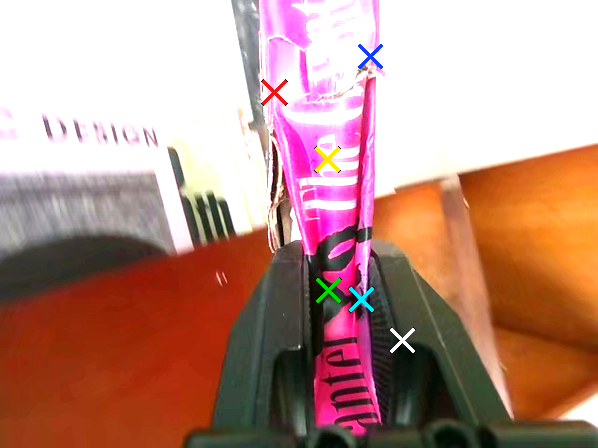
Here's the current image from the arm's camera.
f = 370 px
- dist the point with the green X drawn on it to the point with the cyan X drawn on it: 0.8 cm.
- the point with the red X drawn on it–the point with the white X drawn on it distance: 6.5 cm.
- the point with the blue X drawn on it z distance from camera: 8.5 cm.
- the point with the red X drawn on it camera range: 9.1 cm.
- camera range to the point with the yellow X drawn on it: 8.3 cm.
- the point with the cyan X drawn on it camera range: 8.3 cm.
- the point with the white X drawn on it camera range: 6.4 cm.
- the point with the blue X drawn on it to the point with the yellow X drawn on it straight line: 2.7 cm.
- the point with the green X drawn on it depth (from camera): 8.3 cm.
